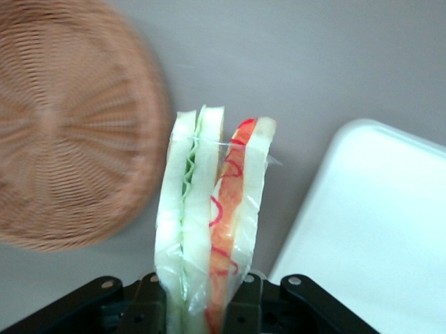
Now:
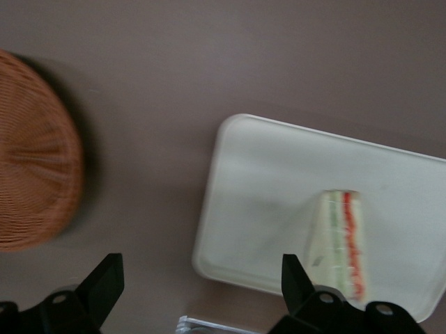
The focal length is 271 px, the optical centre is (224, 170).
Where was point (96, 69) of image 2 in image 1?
[195, 37]
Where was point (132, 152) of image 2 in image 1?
hidden
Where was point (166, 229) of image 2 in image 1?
hidden
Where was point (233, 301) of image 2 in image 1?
out of view
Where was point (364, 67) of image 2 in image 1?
out of view
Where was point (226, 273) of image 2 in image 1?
hidden
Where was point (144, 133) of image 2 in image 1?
hidden
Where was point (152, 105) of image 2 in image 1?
[256, 91]
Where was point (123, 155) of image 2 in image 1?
hidden
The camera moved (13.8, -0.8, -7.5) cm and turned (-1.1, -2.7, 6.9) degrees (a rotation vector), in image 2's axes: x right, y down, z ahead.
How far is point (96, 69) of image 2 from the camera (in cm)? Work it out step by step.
Same point in image 1: (195, 37)
Lens distortion: small
With the camera's turn undone = (195, 37) rotated by (1.1, 2.7, -6.9) degrees = (191, 35)
Disparity in x = 191 − 96 = 95 px
Pixels from centre = 191 − 224 = -33 px
Depth = (focal length × move right − pixels from centre × move ahead) / disparity = (271 × 13.8 − (-33) × (-7.5)) / 95 = (3739.8 − 247.5) / 95 = 3492.3 / 95 = 36.8 cm
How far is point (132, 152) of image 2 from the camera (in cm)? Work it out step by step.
Same point in image 1: hidden, so can't triangulate
Depth ≈ 39.3 cm
